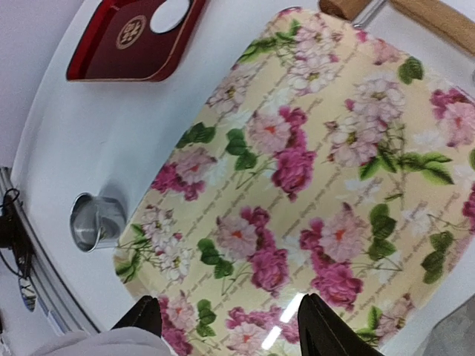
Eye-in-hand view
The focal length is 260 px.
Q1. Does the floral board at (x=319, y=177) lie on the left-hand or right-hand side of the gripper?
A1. Right!

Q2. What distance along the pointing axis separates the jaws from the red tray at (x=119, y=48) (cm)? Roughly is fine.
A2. That'd be 28 cm.

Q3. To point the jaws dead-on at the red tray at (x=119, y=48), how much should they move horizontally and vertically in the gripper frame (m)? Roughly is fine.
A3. It's 0.15 m left and 0.12 m up.

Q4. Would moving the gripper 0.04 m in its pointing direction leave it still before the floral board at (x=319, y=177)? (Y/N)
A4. Y

